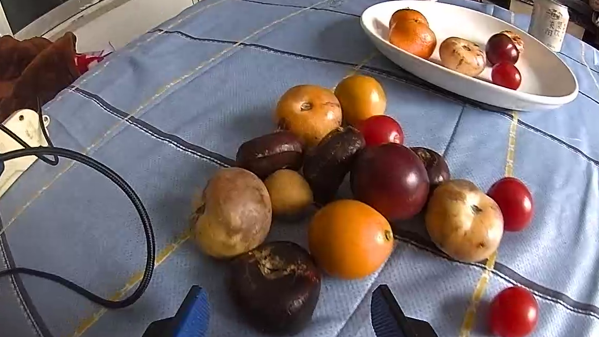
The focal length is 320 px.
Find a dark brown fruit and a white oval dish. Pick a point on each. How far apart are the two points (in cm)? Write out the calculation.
Dark brown fruit: at (273, 281), depth ≈ 13.5 cm
White oval dish: at (549, 85), depth ≈ 24.8 cm
Gap in the image plane ≈ 34.1 cm
Depth gap = 24.8 − 13.5 = 11.3 cm
Distance = √(gap in the image plane² + depth gap²) = √(34.1² + 11.3²) = 35.9 cm
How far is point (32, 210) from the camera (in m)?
0.201
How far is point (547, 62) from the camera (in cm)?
26.3
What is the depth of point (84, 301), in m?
0.147
